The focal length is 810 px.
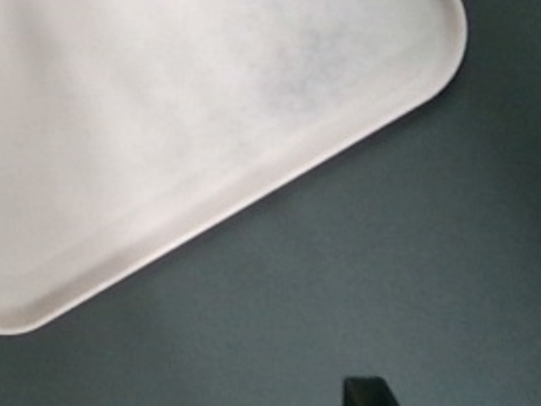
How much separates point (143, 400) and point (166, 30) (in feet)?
0.564

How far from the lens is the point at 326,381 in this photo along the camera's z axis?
0.383 m

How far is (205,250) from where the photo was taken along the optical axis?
1.224ft

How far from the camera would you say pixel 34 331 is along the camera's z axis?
1.232 feet

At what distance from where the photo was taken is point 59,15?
0.355 m

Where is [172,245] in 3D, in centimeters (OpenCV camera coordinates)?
(-4.5, 1.9, 37.0)

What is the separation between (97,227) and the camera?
0.368m

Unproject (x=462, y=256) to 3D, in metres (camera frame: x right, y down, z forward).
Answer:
(0.083, 0.022, 0.377)

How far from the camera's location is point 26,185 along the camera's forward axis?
365 mm

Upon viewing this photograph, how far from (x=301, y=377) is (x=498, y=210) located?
115mm

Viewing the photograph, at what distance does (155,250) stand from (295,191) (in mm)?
69

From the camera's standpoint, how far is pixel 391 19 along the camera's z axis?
1.184 ft

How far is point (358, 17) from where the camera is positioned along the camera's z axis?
360 mm

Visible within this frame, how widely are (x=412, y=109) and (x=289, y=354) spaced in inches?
4.86

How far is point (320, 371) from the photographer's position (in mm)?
382

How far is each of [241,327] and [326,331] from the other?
3.9 centimetres

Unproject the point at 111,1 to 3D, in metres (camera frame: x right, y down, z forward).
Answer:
(-0.072, -0.092, 0.355)

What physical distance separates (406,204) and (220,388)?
119 millimetres
